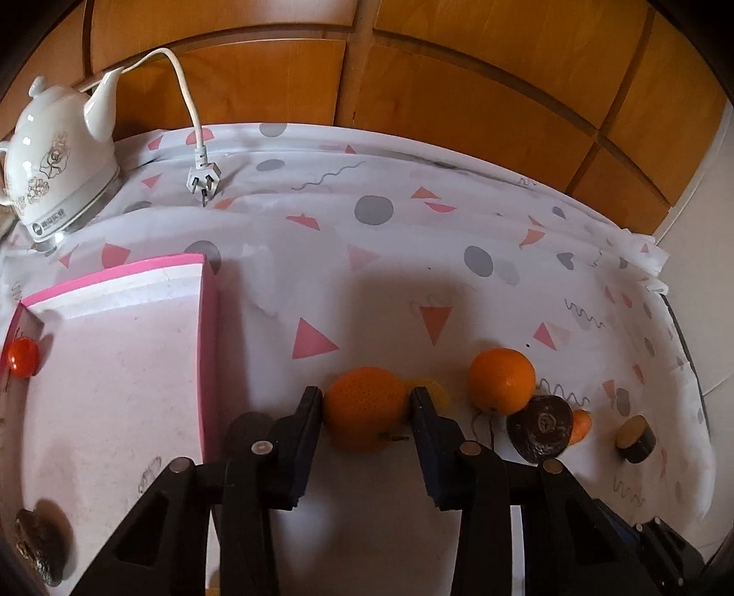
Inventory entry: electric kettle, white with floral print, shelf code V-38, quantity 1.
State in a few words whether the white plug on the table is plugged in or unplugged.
Unplugged, lying on the cloth
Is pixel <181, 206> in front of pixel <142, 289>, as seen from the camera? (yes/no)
no
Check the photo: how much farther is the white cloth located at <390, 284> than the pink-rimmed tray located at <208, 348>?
0.075 m
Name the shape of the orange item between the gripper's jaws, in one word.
Round
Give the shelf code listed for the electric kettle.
V-38
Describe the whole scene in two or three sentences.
A black gripper reaches over a table covered with a white cloth printed with pink and grey shapes, with an orange fruit between its jaws. Another orange fruit and some dark, mushroom-like items lie to the right, and a pink-rimmed tray holding a small red tomato-like item is on the left. A decorated white kettle and a white power cord sit at the back, in front of a brown panelled surface.
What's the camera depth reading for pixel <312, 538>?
0.096 m
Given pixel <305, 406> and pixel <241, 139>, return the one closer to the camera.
pixel <305, 406>
